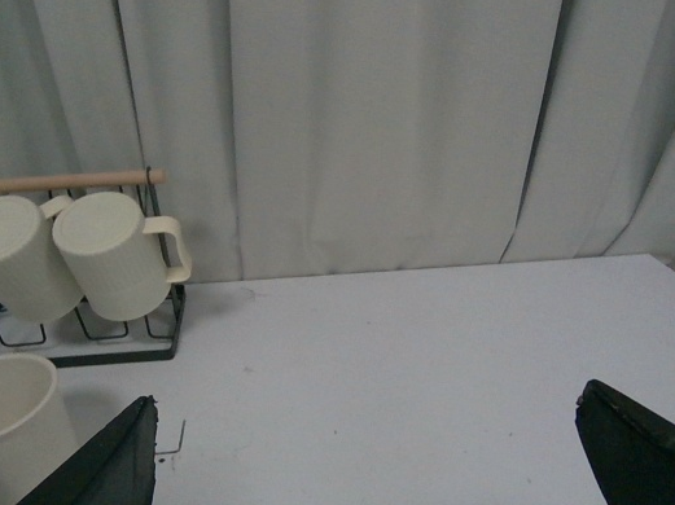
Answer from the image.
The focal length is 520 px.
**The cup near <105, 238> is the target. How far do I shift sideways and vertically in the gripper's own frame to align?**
left 6.8 inches / down 4.4 inches

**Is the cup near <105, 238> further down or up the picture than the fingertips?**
up

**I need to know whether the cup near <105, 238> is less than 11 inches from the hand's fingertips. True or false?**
false

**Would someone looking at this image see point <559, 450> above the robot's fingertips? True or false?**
false

